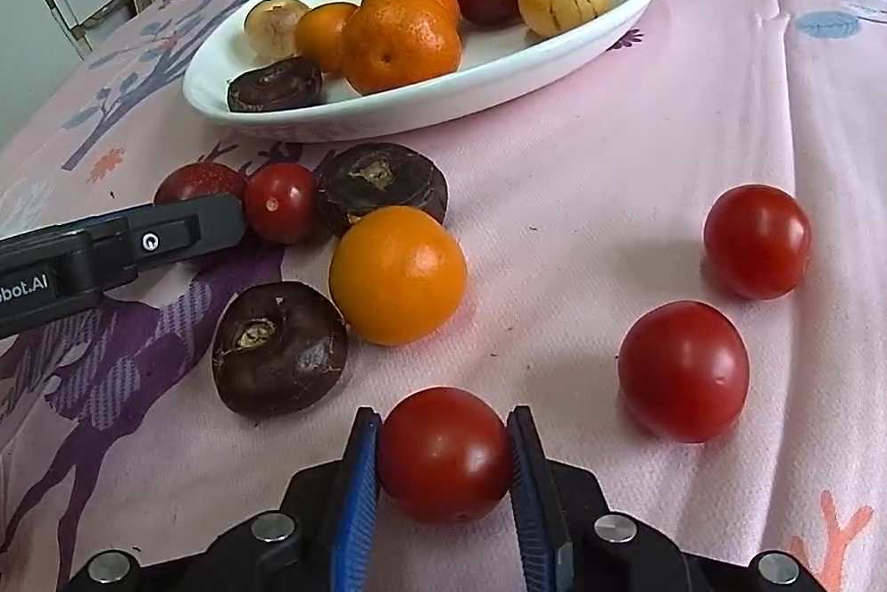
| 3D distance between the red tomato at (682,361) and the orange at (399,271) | 3 inches |
